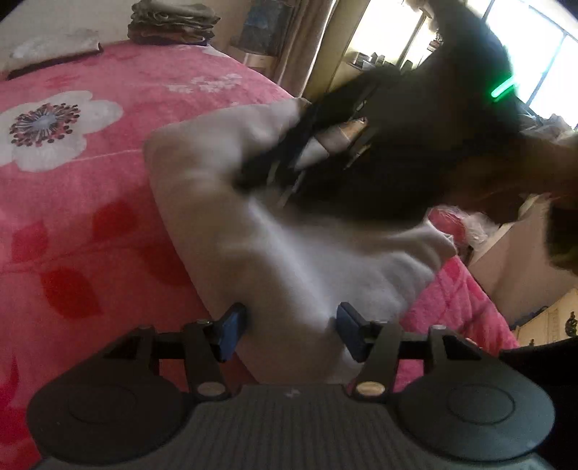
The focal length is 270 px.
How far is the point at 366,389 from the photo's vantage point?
0.060 m

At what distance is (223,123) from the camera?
0.657 feet

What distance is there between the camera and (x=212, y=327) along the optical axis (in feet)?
0.334

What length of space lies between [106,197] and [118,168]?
0.044 m

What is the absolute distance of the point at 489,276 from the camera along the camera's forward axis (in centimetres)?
104.4

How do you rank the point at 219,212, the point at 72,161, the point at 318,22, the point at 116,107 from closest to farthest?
the point at 219,212
the point at 72,161
the point at 116,107
the point at 318,22

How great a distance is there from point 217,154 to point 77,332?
0.162 meters

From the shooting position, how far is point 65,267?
0.500 ft

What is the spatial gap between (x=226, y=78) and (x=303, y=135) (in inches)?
17.48

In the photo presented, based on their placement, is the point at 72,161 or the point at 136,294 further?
the point at 72,161

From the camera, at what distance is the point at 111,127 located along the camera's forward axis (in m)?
0.267

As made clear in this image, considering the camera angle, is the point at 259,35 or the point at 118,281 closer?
the point at 118,281

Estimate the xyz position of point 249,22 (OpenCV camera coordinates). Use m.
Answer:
(-0.259, -1.419, 1.244)

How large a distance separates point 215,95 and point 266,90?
125 mm

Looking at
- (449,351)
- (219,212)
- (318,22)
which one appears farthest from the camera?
(318,22)

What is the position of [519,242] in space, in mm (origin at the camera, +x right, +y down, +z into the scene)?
(1021, -24, 882)

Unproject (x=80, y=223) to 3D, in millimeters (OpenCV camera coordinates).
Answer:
(-181, -21, 179)

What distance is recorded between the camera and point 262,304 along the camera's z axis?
141 mm

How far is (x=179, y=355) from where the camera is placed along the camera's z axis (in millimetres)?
88

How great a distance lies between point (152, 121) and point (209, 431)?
1.196 feet

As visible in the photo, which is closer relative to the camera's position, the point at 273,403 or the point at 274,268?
the point at 273,403

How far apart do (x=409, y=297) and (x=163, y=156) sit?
21.0cm

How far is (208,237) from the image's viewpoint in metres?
0.161
